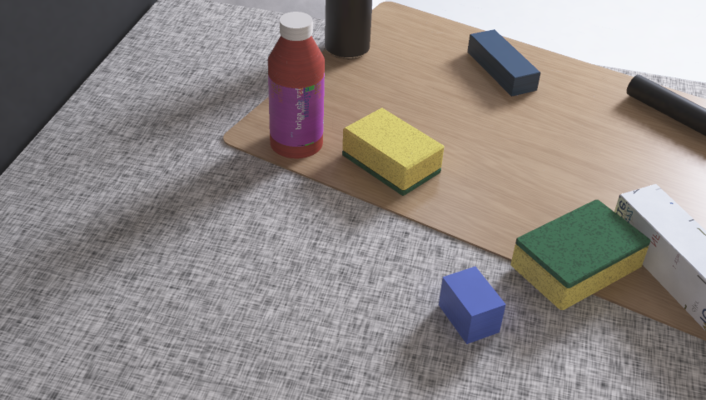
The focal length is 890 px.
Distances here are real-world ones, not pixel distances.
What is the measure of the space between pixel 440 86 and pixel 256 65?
0.692ft

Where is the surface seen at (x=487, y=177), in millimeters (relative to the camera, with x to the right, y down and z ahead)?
(132, -22, 870)

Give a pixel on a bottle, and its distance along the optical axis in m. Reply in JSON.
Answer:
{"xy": [295, 89], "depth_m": 0.827}

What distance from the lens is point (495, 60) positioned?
3.245 feet

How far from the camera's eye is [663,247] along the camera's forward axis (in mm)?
752

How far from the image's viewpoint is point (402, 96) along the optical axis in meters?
0.97

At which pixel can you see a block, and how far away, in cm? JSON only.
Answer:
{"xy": [504, 62], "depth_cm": 98.3}

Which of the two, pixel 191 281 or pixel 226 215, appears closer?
pixel 191 281

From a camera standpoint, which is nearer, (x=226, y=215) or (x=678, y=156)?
(x=226, y=215)

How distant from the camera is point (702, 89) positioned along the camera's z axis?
1008 millimetres

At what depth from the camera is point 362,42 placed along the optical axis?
1.01 m

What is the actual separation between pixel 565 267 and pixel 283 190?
0.28 m

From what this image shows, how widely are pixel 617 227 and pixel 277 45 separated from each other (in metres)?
0.35

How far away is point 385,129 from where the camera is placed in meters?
0.86

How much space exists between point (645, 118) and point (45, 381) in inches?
25.87

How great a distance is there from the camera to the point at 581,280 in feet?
2.38

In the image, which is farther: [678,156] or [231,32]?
[231,32]

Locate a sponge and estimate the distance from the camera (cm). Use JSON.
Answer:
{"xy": [392, 151], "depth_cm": 84.0}

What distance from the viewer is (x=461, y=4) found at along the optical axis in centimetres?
245.4

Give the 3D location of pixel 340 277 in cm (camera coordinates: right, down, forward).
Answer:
(-1.0, 6.6, 76.4)
